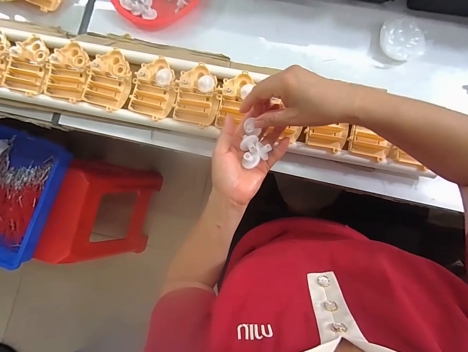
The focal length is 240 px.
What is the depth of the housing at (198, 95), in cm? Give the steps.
Endpoints: (201, 63), (201, 127)
Physical span ≈ 10.6 cm
Span in the image = 127 - 63 = 64 px
Depth = focal length · physical span / span in the image = 240 · 10.6 / 64 = 39.8 cm
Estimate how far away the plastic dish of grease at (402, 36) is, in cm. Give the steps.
Endpoints: (379, 39), (425, 40)
Physical span ≈ 7.9 cm
Span in the image = √((425 - 379)² + (40 - 39)²) = 46 px
Depth = focal length · physical span / span in the image = 240 · 7.9 / 46 = 41.2 cm
